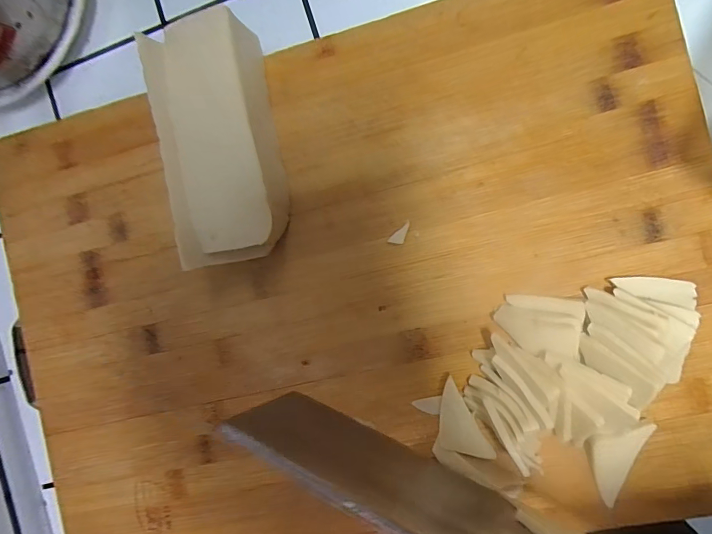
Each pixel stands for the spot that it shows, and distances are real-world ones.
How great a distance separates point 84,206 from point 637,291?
34.8cm

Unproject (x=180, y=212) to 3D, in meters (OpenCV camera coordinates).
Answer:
(-0.095, -0.030, 0.220)

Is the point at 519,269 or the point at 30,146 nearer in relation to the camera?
the point at 519,269

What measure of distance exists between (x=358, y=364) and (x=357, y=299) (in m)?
0.040

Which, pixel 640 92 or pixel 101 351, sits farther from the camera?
pixel 101 351

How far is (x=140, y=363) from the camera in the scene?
0.265m

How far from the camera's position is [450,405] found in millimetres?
225

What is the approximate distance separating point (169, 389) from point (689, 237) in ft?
1.055

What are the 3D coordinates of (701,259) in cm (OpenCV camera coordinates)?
(18.8, -0.4, 20.4)

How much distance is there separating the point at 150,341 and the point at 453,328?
195 mm

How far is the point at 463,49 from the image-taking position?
22.3 cm

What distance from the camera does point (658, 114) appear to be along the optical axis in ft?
0.674

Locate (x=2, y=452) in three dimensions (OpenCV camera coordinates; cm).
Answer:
(-24.7, 13.0, 29.3)

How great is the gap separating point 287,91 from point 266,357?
0.167m

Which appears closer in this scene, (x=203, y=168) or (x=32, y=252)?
(x=203, y=168)

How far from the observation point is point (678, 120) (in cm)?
20.3

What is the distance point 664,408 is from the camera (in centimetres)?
21.0

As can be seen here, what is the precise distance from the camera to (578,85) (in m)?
0.213

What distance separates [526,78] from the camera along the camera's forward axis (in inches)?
8.60

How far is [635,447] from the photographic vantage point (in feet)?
0.681

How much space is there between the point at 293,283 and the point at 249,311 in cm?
3.4
